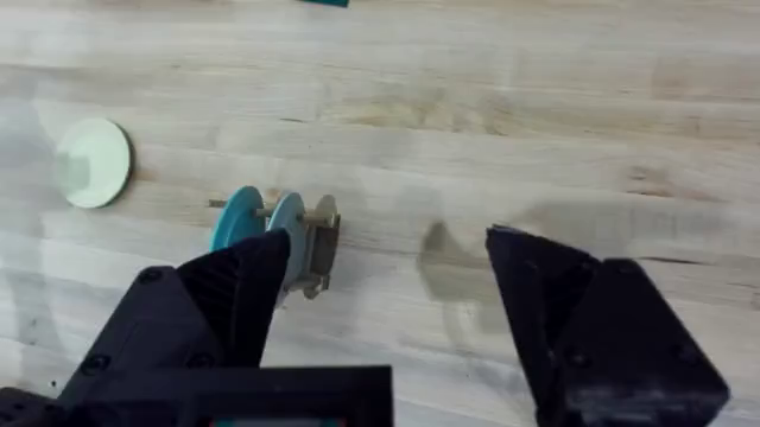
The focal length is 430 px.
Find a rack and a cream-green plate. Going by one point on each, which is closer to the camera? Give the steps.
Rack: at (321, 242), depth ≈ 47.7 cm
Cream-green plate: at (92, 160), depth ≈ 55.8 cm
Compare the depths: 47.7 < 55.8
Closer: rack
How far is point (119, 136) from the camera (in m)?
0.549
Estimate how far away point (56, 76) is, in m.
0.583
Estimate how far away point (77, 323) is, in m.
0.548
